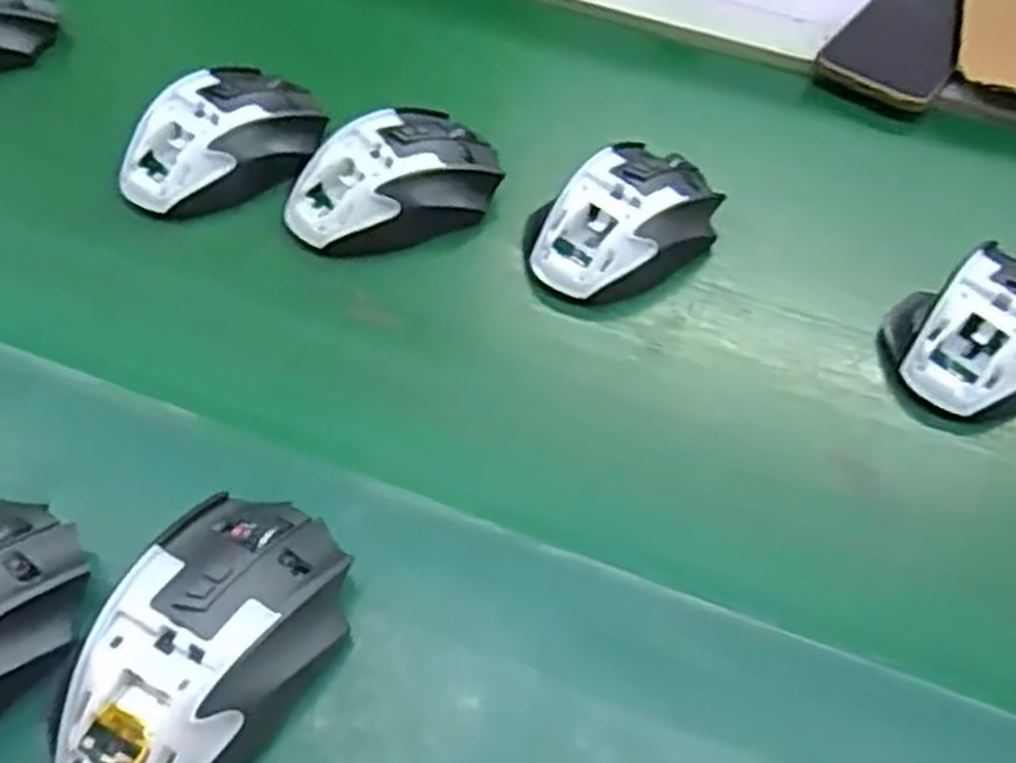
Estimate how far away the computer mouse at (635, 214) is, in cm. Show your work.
Endpoints: (555, 294), (689, 161)
True size ≈ 9.7 cm
Apparent size = √((689 − 555)² + (294 − 161)²) = 189 px
Focal length ≈ 940 px
Depth = focal length × true size / apparent size = 940 × 9.7 / 189 = 48.2 cm
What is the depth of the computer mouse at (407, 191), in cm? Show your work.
Endpoints: (283, 223), (495, 150)
True size ≈ 11.6 cm
Apparent size = √((495 − 283)² + (223 − 150)²) = 224 px
Depth = focal length × true size / apparent size = 940 × 11.6 / 224 = 48.7 cm
